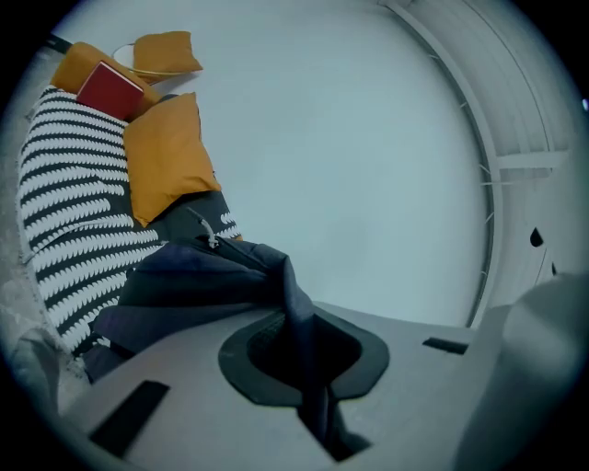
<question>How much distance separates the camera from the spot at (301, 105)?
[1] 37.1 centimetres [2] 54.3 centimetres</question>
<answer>[2]</answer>
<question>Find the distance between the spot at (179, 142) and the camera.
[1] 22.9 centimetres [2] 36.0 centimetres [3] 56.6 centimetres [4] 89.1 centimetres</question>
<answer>[2]</answer>
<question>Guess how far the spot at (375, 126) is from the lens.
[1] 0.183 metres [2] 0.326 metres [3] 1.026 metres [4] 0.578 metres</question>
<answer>[4]</answer>
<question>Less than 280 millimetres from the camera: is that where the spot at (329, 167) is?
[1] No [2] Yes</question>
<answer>[1]</answer>
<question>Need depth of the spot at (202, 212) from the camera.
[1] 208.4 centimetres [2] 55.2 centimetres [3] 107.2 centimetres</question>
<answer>[2]</answer>
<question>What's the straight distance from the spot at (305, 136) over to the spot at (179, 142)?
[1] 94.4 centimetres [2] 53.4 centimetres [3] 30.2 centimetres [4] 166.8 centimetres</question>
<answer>[2]</answer>
